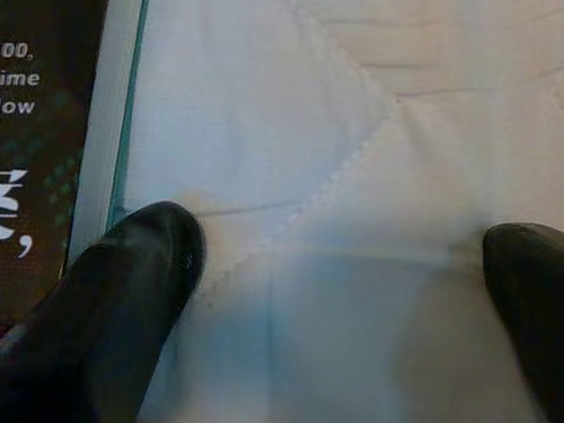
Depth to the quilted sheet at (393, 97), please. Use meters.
roughly 0.11 m

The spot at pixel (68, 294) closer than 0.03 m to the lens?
no

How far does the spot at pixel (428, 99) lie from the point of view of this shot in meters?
roughly 0.10 m

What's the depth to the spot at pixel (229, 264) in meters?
roughly 0.10 m

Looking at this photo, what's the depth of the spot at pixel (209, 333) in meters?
roughly 0.10 m

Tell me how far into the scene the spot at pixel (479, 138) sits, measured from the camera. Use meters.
roughly 0.10 m

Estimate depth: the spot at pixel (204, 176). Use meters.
roughly 0.11 m

